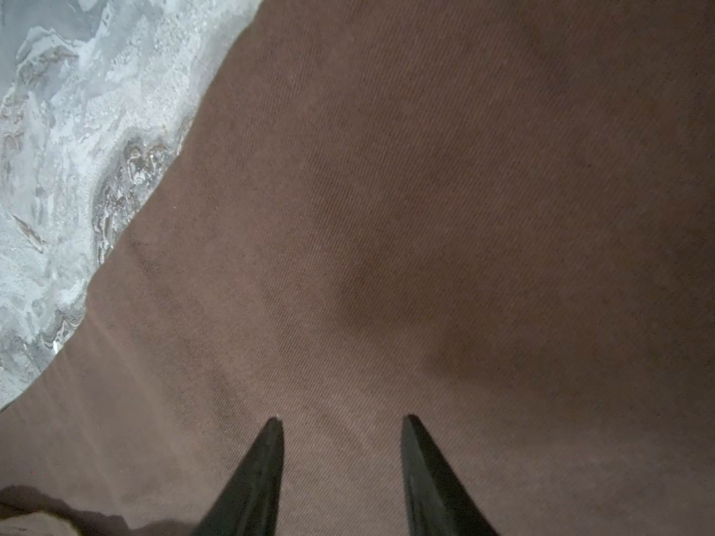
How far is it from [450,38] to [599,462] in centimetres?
12.8

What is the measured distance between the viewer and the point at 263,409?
148 mm

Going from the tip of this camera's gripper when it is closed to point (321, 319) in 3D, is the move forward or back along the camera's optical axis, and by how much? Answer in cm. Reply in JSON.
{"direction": "forward", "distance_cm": 2.9}

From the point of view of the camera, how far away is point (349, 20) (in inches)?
3.48

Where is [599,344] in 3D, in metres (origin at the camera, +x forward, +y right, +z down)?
(0.091, 0.069, 0.020)

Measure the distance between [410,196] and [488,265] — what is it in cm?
3.3

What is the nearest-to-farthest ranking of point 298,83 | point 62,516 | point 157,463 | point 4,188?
1. point 298,83
2. point 157,463
3. point 4,188
4. point 62,516

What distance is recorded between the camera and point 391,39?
8.7 centimetres

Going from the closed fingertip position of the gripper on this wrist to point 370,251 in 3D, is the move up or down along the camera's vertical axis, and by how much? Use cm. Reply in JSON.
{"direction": "up", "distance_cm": 5.5}

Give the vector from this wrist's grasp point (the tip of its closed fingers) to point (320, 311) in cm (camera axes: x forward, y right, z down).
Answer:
(2.8, -0.9, -3.2)

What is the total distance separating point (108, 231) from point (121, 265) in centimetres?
4.6

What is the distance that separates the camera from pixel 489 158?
9.3 cm

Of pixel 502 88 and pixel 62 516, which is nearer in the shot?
pixel 502 88

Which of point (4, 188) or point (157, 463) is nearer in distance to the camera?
point (157, 463)

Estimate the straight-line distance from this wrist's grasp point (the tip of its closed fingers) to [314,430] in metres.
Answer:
0.048

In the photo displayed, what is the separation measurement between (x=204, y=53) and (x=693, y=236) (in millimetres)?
191

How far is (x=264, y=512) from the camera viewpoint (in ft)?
0.236

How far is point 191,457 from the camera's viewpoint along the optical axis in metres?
0.177

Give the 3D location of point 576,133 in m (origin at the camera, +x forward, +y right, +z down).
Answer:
(0.085, 0.059, -0.035)

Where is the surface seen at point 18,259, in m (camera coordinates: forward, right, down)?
(0.247, -0.301, -0.007)

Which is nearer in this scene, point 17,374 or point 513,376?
point 513,376

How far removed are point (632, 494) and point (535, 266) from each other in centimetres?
7.1

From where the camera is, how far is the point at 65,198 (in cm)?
20.4

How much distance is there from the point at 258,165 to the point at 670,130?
0.405ft

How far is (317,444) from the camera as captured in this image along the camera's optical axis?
5.41 inches

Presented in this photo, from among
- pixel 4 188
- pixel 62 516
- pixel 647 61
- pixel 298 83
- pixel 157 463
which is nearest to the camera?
pixel 647 61

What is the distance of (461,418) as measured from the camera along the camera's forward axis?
0.111 meters
